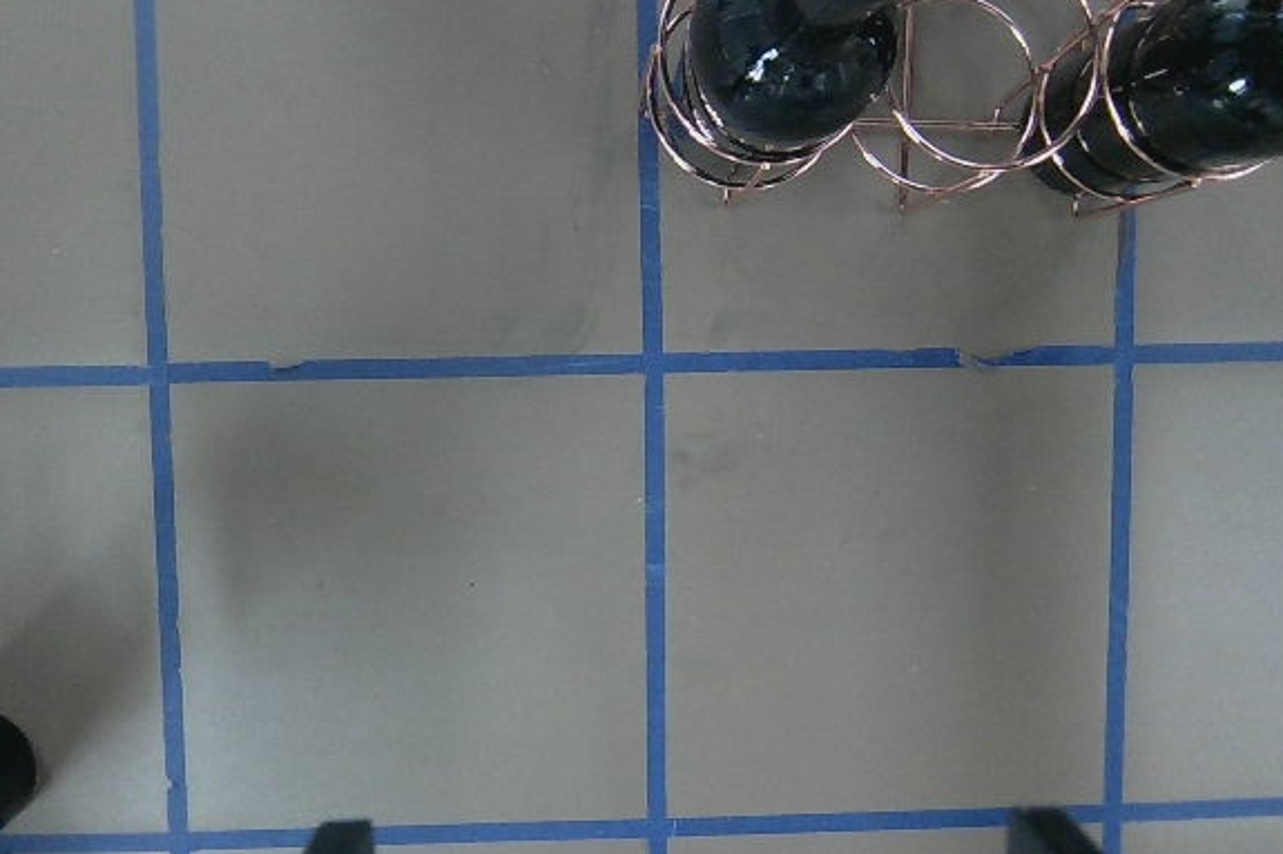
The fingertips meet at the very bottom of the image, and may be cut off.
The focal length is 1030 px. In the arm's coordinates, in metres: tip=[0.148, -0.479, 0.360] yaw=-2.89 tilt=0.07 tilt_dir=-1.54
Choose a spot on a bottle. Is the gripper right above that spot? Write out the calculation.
Bottle: at (1214, 63)
Spot straight below the gripper: (623, 555)
Offset right in the image ≈ 0.203 m
Offset up in the image ≈ 0.185 m
Image right, in the arm's axes = (cos(yaw), sin(yaw)) = (cos(-2.89), sin(-2.89)) = (-0.969, -0.249)
Image up, in the arm's axes = (-sin(yaw), cos(yaw)) = (0.249, -0.969)
Move = offset right * image right + offset up * image up = 0.203 * (-0.969, -0.249) + 0.185 * (0.249, -0.969) = (-0.151, -0.230) m
Target = tip + move = (0.148, -0.479) + (-0.151, -0.230) = (-0.003, -0.709) m
Length of the move = sqrt((-0.151)^2 + (-0.230)^2) = 0.275 m
Lined up (within 0.02 m)? 0.275 >= 0.02, so no
